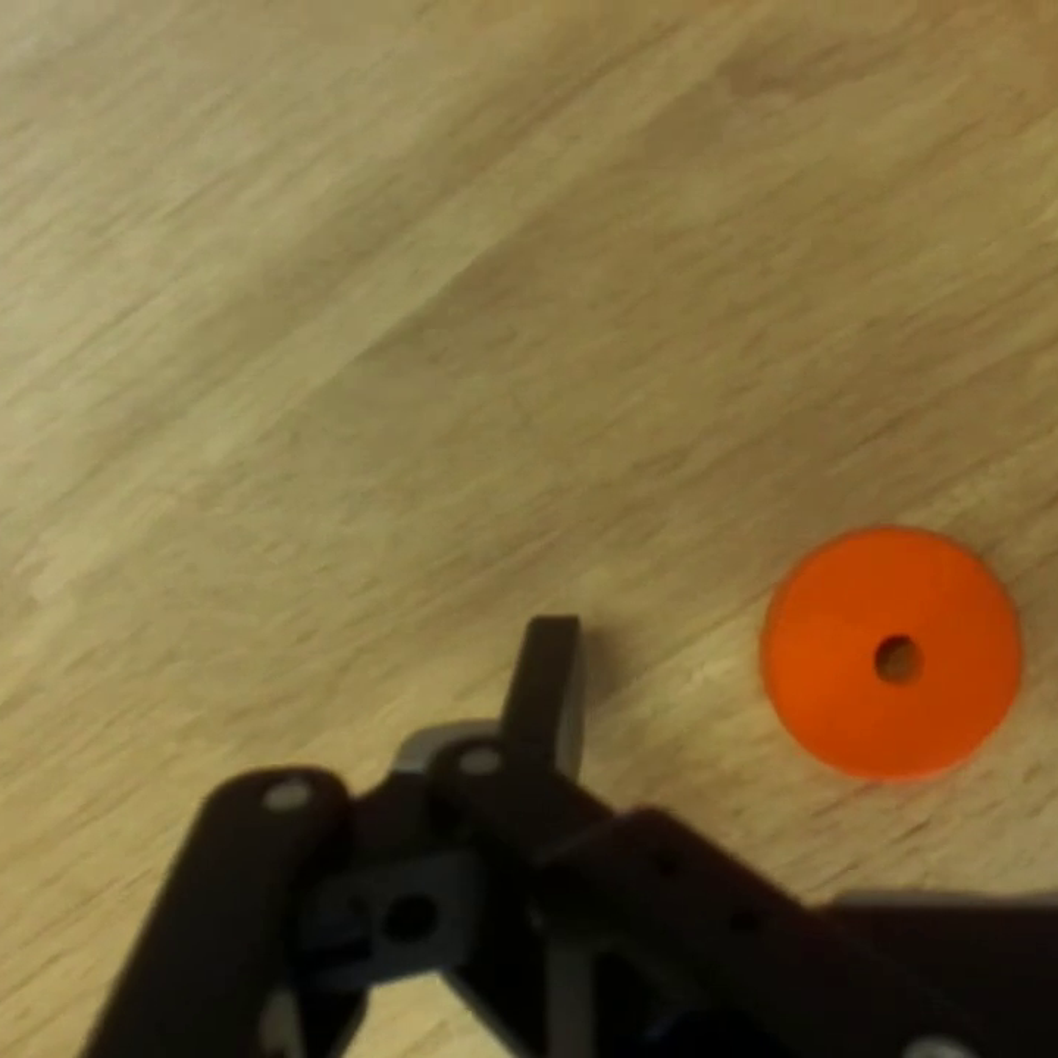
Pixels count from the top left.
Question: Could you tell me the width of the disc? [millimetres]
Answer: about 37 millimeters

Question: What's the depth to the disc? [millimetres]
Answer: about 154 millimeters

